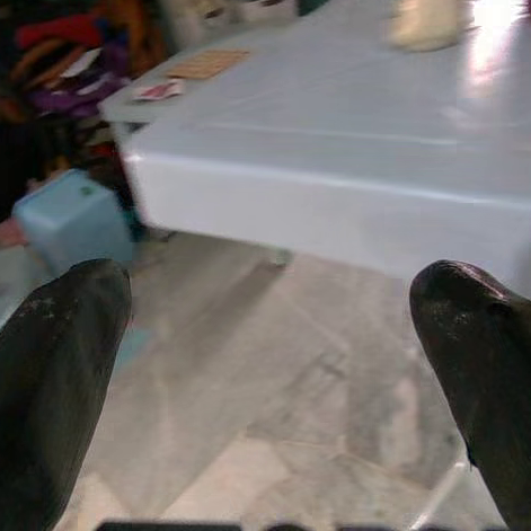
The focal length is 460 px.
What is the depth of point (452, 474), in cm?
73.0
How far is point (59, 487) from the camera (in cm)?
6.9
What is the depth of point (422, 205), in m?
0.168
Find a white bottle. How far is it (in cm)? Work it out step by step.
Pixel: (428, 17)
Edge pixels: (391, 20), (463, 20)
Span in the image = 463 - 391 = 72 px
True span ≈ 3.9 cm
Distance = focal length × true span / span in the image = 460 × 3.9 / 72 = 24.9 cm
